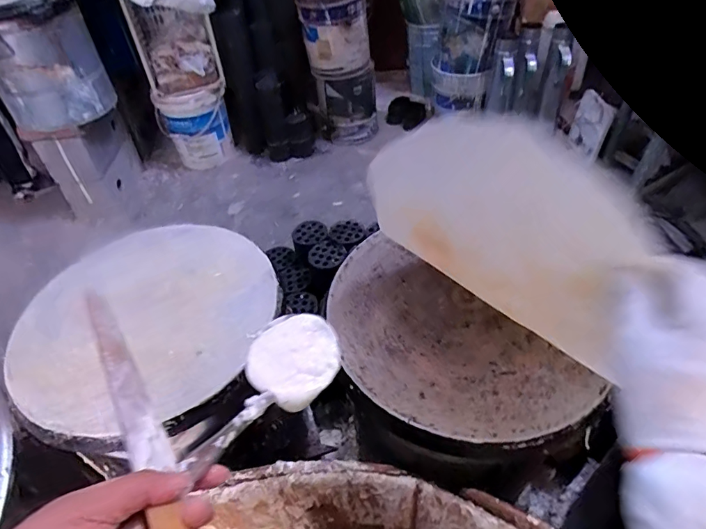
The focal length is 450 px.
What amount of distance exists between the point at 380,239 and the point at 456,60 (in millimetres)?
1910

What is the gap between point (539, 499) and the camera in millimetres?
899

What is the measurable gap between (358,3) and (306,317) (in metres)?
2.330

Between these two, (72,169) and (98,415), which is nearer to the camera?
(98,415)

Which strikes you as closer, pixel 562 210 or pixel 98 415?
pixel 562 210

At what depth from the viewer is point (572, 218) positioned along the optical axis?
0.392 meters

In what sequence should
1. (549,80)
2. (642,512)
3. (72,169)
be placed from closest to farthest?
(642,512), (72,169), (549,80)

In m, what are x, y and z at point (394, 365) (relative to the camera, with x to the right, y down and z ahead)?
(0.052, 0.126, 0.566)

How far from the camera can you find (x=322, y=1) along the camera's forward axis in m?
2.302

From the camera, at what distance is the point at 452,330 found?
58.9cm

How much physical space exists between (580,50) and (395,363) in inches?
99.87

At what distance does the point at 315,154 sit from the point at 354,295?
2115 mm

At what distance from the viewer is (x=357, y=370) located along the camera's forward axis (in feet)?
1.872

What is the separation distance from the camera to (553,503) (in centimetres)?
88.9

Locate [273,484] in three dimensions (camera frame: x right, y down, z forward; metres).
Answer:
(-0.098, 0.271, 0.560)

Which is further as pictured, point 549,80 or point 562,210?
point 549,80

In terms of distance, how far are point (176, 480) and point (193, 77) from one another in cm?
259.5

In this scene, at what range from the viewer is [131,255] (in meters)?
0.804

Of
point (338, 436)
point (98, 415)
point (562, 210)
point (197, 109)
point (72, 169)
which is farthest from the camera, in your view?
point (197, 109)

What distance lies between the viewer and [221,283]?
71.1 centimetres

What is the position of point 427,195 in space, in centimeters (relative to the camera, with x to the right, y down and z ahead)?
(8.2, -7.6, 50.2)

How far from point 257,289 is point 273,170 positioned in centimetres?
176.9

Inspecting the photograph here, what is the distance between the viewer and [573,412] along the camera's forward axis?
51.1 cm
